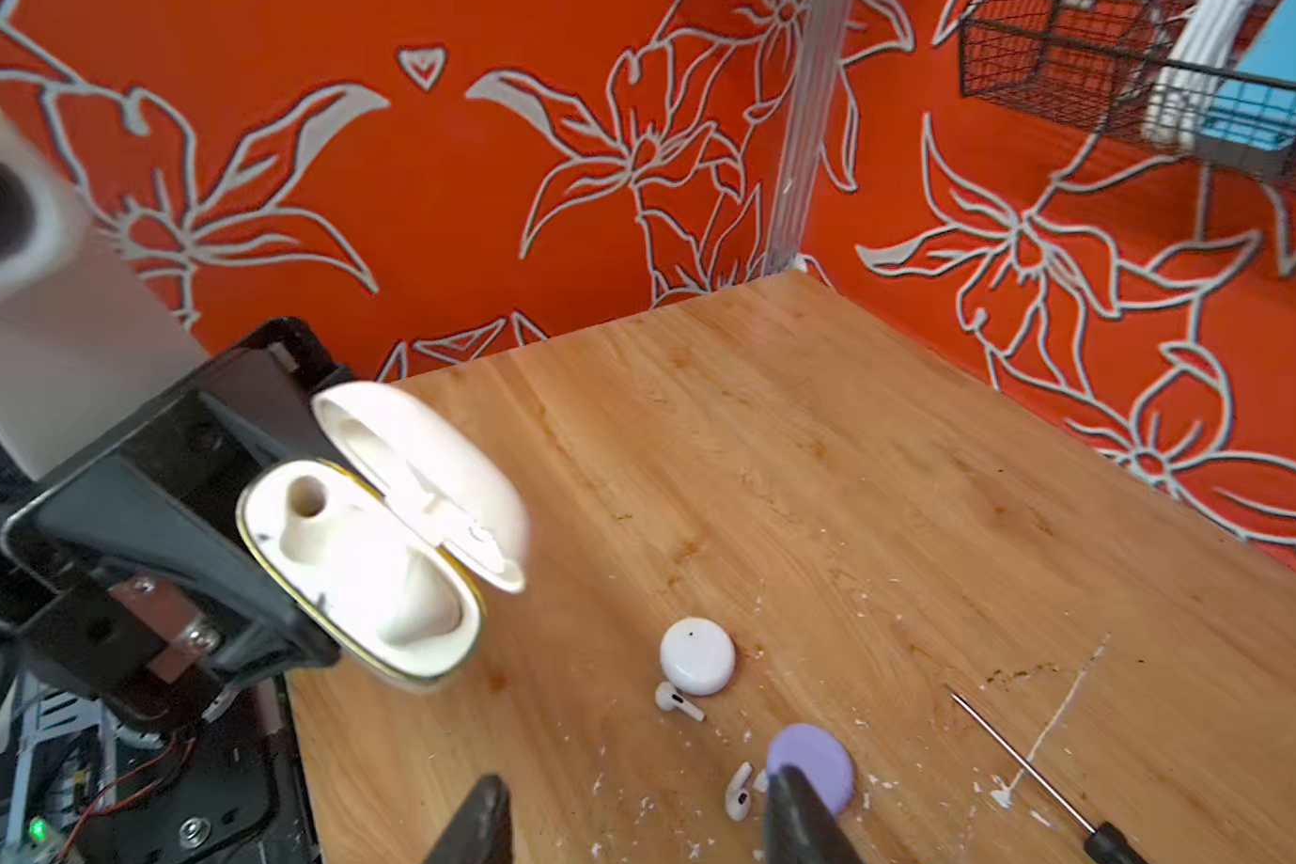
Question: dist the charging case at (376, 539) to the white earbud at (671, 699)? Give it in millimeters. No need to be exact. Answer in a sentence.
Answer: Taking depth into account, the charging case at (376, 539) and the white earbud at (671, 699) are 313mm apart.

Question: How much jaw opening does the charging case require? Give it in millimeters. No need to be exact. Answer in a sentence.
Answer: Edge to edge, the charging case spans 46mm.

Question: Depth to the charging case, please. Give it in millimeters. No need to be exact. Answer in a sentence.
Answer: From where the picture was taken, the charging case is about 125mm away.

